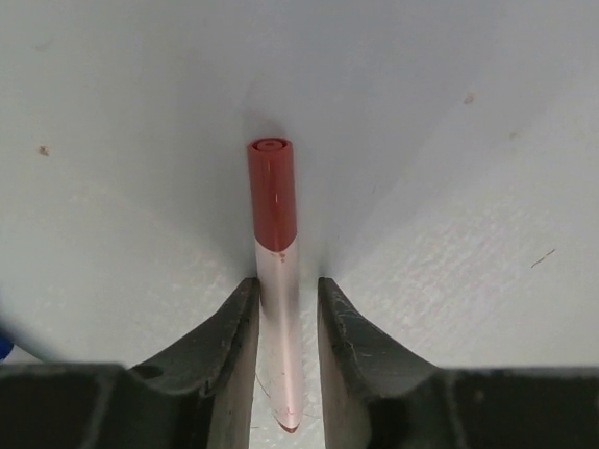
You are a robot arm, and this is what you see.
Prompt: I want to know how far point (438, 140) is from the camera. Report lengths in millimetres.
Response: 128 millimeters

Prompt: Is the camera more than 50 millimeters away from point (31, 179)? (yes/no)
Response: yes

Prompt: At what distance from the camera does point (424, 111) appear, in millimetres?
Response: 123 millimeters

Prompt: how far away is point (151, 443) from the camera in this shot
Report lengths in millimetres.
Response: 40 millimeters

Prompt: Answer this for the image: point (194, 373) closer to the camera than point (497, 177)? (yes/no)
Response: yes

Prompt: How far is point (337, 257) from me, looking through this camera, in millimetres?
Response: 148 millimeters

